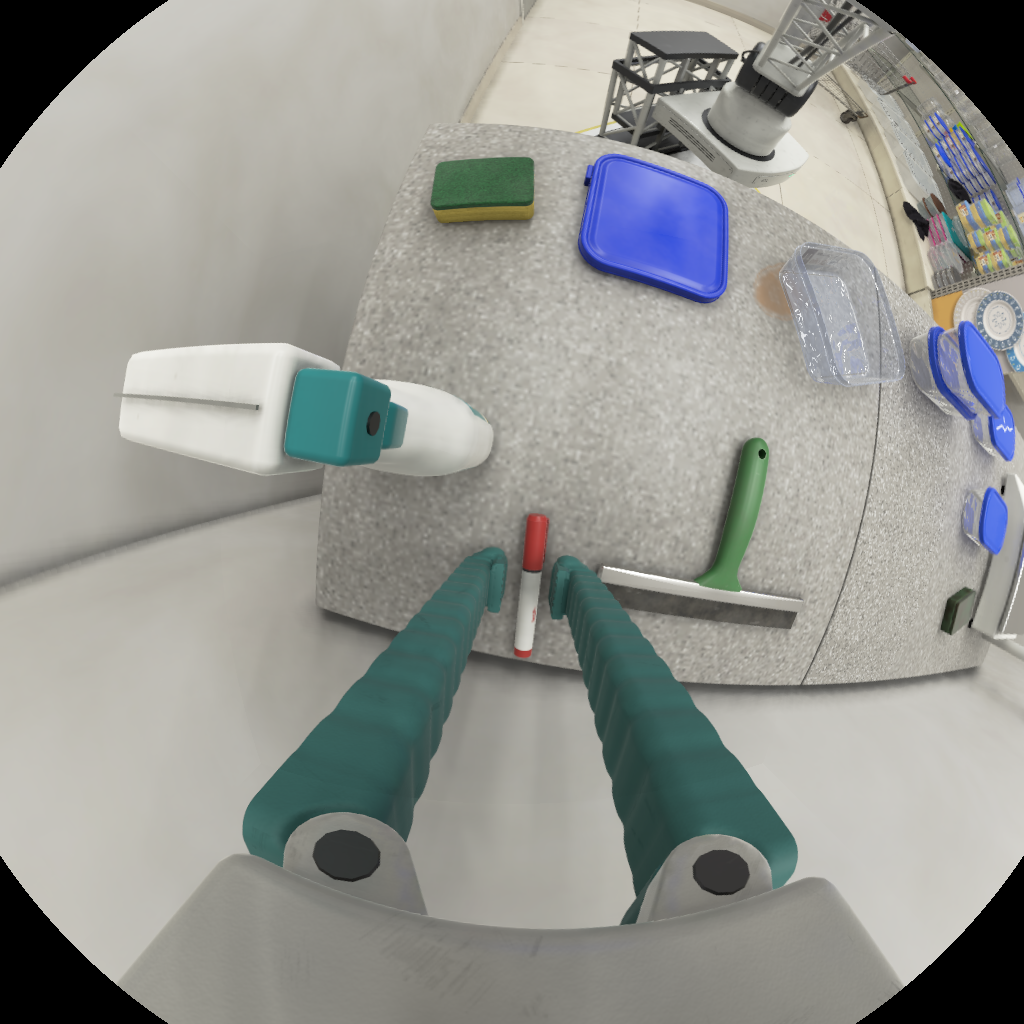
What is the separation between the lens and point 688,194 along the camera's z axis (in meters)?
0.25

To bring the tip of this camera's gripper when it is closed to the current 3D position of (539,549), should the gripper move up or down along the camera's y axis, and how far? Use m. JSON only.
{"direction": "up", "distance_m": 0.025}

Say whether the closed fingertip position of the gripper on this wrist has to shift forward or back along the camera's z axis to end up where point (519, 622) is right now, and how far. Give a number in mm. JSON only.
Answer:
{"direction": "forward", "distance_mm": 29}

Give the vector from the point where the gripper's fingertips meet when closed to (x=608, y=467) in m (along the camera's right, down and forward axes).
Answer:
(0.071, -0.095, 0.017)

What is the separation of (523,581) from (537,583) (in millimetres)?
12

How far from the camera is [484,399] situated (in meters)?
0.31

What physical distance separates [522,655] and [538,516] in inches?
5.22

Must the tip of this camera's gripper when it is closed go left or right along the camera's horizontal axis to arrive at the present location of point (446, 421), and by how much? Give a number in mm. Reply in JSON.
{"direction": "left", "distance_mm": 48}

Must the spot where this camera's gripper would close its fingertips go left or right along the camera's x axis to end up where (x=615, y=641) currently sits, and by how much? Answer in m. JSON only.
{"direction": "right", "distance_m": 0.028}

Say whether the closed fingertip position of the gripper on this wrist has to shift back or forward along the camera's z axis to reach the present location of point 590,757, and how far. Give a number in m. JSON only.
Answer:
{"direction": "back", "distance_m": 0.057}

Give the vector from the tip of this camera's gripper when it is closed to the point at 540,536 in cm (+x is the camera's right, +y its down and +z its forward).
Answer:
(1.1, -3.6, 1.3)

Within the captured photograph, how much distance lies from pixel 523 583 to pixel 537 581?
0.01 m

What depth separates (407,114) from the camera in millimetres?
596

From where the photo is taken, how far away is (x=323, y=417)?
54mm

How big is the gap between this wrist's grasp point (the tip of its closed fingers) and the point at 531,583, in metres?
0.02

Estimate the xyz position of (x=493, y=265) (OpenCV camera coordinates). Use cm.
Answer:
(-1.7, -22.7, 29.0)

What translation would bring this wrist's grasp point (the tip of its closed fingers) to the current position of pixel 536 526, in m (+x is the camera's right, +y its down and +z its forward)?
(0.007, -0.045, 0.011)

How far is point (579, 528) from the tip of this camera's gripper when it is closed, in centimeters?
6.8

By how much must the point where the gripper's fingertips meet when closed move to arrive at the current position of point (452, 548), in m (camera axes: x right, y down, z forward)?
(-0.067, -0.024, 0.036)

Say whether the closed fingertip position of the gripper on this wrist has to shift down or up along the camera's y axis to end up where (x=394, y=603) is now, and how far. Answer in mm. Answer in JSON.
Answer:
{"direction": "down", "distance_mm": 33}
